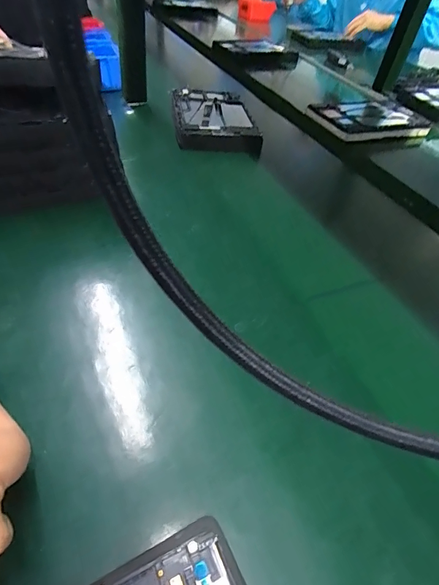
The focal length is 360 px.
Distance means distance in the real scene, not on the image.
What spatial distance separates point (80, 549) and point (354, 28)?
1.546 meters

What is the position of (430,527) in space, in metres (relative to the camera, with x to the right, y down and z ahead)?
(0.151, 0.167, 0.255)

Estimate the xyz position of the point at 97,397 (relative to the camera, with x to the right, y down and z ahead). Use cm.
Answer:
(-10.3, 8.8, 30.1)

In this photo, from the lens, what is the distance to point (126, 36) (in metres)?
0.631

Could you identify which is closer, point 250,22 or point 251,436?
point 251,436

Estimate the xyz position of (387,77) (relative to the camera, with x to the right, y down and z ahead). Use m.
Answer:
(0.426, -0.544, 0.906)

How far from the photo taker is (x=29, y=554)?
0.745 ft

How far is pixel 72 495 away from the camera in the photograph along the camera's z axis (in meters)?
0.251

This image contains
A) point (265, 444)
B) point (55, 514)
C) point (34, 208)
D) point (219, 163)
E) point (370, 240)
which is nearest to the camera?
point (55, 514)

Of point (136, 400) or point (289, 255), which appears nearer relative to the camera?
point (136, 400)

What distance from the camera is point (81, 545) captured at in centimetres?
23.7

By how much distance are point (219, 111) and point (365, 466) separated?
68.0 cm

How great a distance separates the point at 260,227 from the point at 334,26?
1.193 m

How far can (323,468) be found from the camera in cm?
27.4

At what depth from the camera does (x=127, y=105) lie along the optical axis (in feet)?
2.384

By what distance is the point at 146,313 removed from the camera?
367 mm

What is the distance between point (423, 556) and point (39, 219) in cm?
52.4

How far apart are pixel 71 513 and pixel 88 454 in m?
0.038

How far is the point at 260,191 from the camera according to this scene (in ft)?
2.274

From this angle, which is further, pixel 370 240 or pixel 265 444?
pixel 370 240

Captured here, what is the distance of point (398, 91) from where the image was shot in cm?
96.7

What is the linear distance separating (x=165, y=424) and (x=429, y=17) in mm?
1468

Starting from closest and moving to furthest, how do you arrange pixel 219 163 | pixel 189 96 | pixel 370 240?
pixel 219 163 → pixel 189 96 → pixel 370 240
